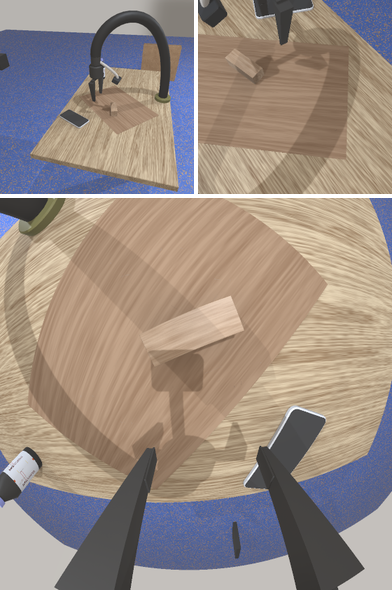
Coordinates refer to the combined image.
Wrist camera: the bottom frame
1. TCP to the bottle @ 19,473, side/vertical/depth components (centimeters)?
35.1 left, 12.3 down, 1.3 forward
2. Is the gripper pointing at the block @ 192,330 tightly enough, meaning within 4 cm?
No
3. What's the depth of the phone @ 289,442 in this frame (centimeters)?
22.1
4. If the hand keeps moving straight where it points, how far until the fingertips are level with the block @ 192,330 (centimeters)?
4.8
